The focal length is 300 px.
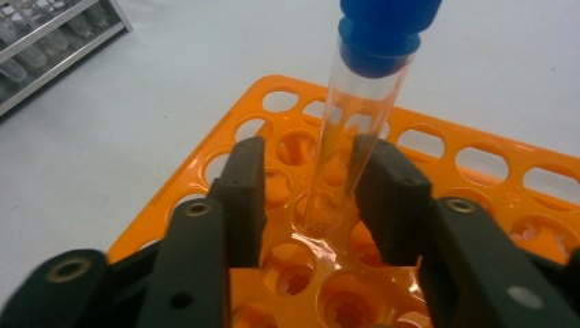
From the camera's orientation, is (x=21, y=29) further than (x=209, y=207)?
Yes

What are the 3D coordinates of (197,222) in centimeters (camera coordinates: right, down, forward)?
(-2.1, 1.3, 6.7)

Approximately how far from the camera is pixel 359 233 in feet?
0.322

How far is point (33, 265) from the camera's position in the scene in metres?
0.168

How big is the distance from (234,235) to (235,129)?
7.2 cm

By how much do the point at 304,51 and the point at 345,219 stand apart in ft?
0.594

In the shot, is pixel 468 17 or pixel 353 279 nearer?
pixel 353 279

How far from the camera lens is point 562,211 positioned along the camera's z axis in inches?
3.84

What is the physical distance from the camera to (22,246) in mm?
176

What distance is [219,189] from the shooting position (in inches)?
2.94

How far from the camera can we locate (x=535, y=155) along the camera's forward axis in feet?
0.356

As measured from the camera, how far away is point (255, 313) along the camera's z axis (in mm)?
93

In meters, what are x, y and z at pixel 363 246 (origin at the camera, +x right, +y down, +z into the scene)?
(0.024, 0.027, 0.097)

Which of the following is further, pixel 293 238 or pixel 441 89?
pixel 441 89

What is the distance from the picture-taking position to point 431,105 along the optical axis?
7.50 inches

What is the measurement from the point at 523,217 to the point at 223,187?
9.6cm

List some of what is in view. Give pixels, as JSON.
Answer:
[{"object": "orange rack", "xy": [479, 164]}, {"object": "tube", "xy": [349, 137]}]

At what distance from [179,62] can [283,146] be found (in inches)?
7.06
